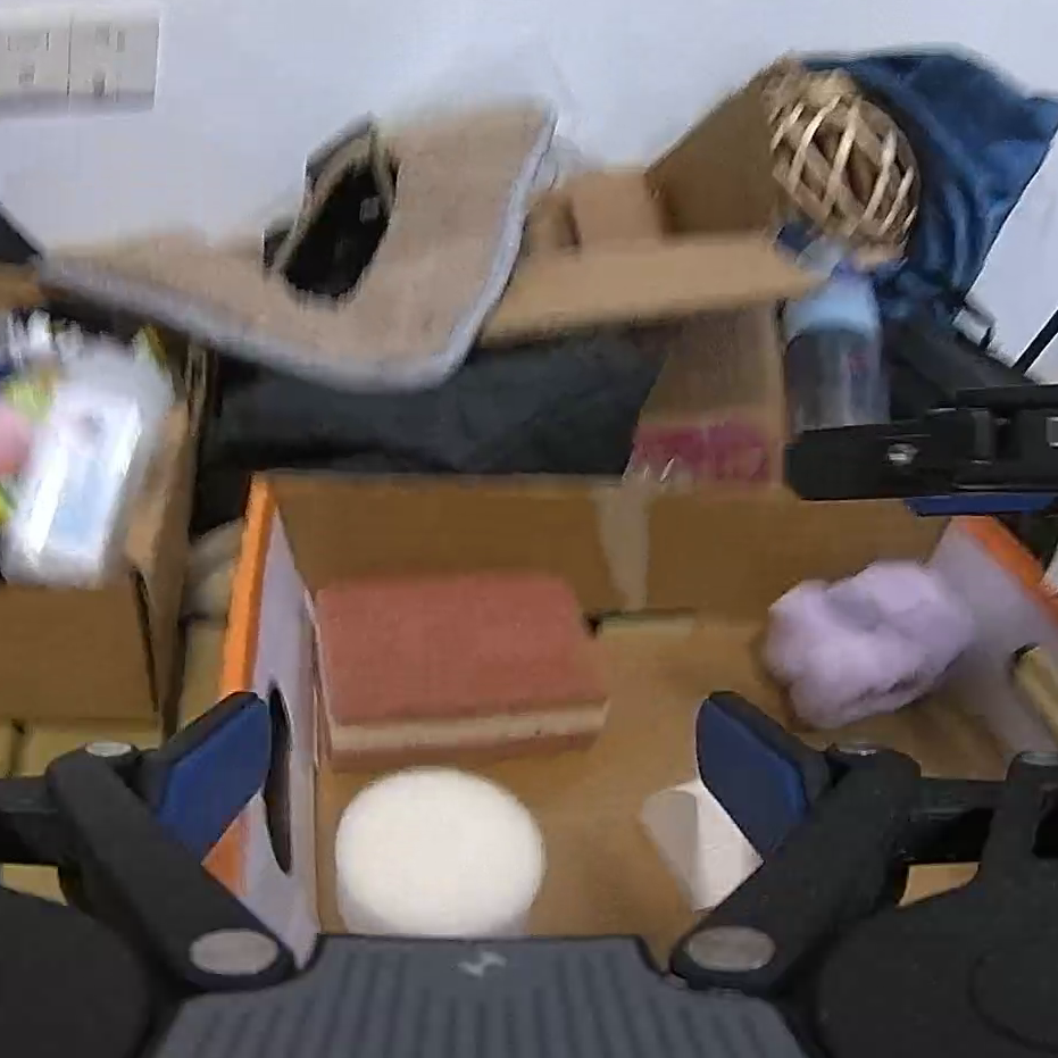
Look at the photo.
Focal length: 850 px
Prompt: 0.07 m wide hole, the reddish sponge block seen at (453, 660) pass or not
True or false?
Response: False

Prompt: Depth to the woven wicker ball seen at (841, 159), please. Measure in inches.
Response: 27.9

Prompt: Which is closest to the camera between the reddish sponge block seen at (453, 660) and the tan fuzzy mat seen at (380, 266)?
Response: reddish sponge block

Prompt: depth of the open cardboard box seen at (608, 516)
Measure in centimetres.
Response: 34.2

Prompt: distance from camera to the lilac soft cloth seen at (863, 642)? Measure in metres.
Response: 0.321

